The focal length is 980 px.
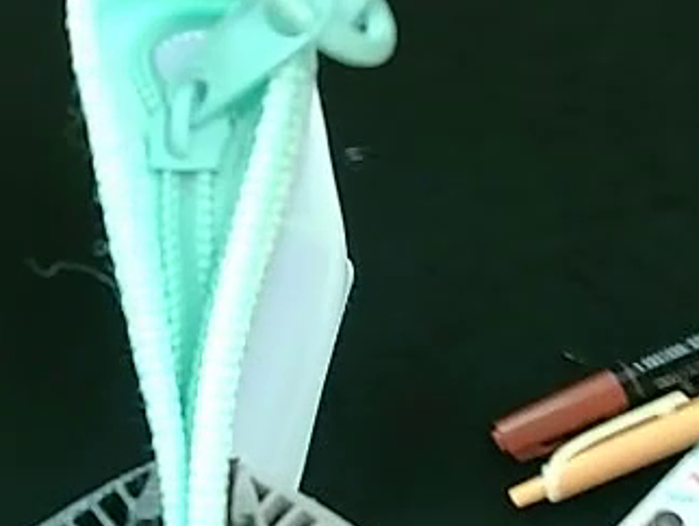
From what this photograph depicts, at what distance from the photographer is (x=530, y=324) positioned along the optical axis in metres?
0.316

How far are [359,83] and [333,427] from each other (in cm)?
12.5

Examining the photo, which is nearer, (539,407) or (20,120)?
(539,407)

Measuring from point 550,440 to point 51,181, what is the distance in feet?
0.698

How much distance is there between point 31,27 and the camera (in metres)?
0.410

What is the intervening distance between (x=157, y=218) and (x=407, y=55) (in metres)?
0.247

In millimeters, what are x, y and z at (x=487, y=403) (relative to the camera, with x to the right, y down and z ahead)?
(43, 44, 310)

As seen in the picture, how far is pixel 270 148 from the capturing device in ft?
0.403

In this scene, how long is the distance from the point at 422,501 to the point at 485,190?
105mm

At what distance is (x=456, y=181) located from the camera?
1.113ft

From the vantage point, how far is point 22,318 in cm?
36.2

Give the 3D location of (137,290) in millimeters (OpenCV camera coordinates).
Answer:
(-27, 3, 123)

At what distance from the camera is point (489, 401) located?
0.310 m

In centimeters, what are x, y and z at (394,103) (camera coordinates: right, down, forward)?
(1.5, -5.6, 35.6)

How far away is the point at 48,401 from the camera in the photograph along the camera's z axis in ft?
1.141

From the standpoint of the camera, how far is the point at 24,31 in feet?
1.347

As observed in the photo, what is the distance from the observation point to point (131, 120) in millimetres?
126

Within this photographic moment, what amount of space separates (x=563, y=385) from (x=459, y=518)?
51 mm

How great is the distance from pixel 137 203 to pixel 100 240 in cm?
25.0
